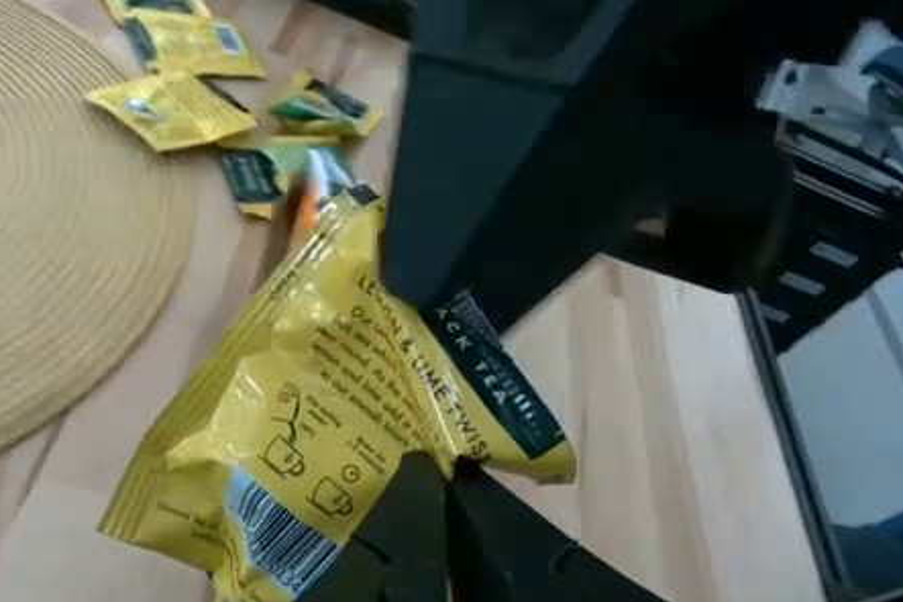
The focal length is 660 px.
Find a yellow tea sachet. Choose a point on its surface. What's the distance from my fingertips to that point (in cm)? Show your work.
Where the fingertips would meet: pixel (452, 488), depth ≈ 11.0 cm
Yellow tea sachet: pixel (347, 380), depth ≈ 10.5 cm
Ahead = object depth - fingertip depth = 10.5 - 11.0 = -0.5 cm
Right of the fingertips ≈ -1.7 cm
Down from the fingertips ≈ -1.8 cm
Distance = √(ahead² + right² + down²) = √((-0.5)² + (-1.7)² + (-1.8)²) = 2.5 cm
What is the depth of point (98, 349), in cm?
27.2
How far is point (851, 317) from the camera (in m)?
2.212
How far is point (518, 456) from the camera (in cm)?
10.0
